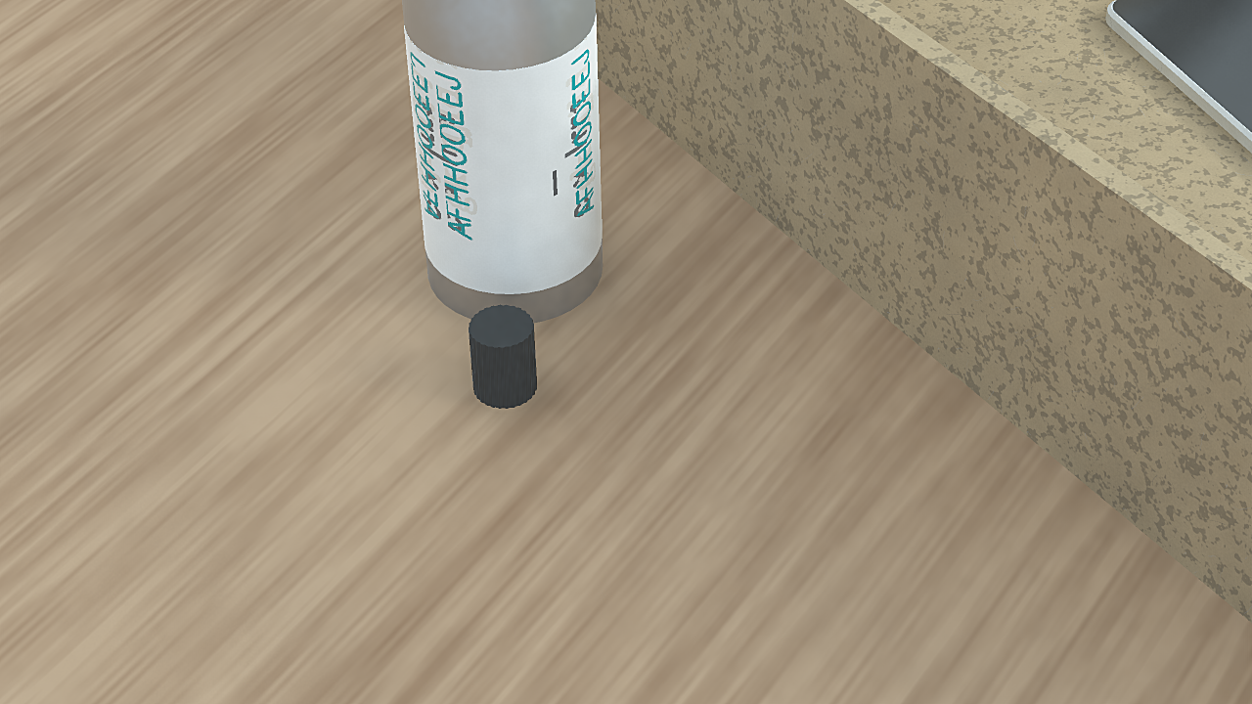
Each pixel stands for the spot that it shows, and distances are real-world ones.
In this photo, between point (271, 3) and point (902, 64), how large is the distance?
34.6 cm

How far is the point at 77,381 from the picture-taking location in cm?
82.1

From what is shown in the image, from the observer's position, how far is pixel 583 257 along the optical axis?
0.836 metres

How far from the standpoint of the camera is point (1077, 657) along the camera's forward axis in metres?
0.718

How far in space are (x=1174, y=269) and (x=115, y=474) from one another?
1.179ft

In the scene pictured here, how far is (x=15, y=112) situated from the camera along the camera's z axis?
3.097 ft

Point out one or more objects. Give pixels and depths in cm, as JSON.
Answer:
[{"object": "cap", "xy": [503, 356], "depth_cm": 79.1}]

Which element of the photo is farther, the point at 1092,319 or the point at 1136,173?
the point at 1136,173

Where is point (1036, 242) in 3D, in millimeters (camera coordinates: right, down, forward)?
(133, -35, 744)

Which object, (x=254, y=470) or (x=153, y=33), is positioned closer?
(x=254, y=470)

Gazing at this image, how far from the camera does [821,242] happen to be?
85.7 centimetres

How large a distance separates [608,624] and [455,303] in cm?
16.3

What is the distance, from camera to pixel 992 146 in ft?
2.438

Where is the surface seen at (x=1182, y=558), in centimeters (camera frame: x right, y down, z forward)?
(18.1, 6.7, 74.6)

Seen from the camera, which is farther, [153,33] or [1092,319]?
[153,33]

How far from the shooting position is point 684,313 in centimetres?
84.4

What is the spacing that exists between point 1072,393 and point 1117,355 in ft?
0.108

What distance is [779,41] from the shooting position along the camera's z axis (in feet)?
2.711
